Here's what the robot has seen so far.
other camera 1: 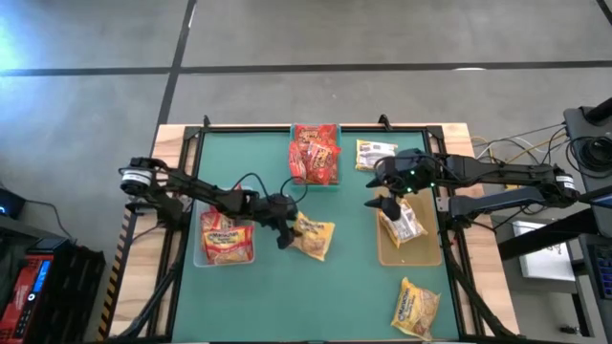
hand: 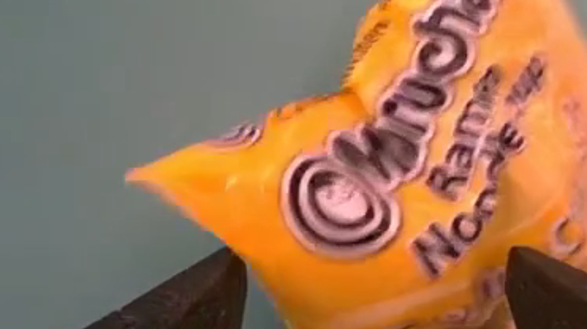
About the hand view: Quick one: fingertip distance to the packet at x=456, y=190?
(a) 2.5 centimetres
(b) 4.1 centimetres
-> a
